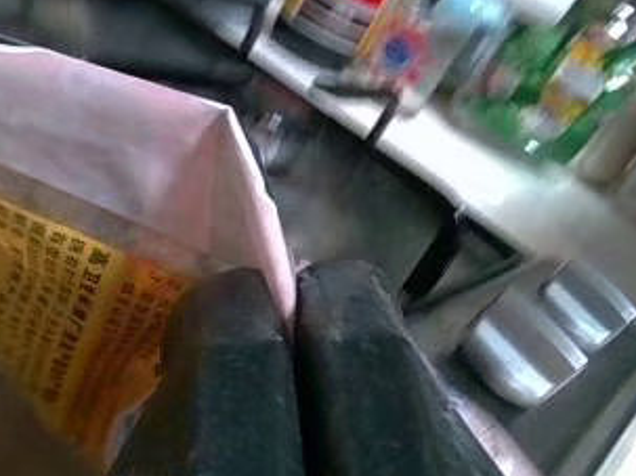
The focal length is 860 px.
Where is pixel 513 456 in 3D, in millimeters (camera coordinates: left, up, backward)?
(-53, -60, -244)

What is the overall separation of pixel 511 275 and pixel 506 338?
0.07m

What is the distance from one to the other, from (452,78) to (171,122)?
1.916 ft

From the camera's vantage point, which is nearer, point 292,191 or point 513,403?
point 513,403

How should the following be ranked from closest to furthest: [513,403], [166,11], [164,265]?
[164,265] → [513,403] → [166,11]

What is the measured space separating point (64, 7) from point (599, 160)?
0.44 m

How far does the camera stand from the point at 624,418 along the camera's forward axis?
12.23 inches

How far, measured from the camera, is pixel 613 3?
1.865 ft

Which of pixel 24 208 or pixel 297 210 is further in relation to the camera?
pixel 297 210

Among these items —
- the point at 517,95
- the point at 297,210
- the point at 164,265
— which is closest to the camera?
the point at 164,265

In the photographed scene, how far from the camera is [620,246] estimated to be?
1.811 feet

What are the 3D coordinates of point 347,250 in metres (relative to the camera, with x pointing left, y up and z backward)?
(-0.010, -0.005, -0.317)

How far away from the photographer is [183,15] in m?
0.46

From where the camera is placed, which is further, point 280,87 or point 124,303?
point 280,87

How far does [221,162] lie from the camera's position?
0.10 metres

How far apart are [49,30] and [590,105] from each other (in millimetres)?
379

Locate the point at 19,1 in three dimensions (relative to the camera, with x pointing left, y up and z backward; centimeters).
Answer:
(13.3, 10.6, -36.5)

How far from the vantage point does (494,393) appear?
26.6 centimetres

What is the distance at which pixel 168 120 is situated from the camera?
10.3 cm

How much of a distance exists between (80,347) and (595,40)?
1.725 ft

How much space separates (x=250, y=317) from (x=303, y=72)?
489mm

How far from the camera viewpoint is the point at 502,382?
0.865 ft

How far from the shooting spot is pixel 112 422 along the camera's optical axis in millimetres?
125
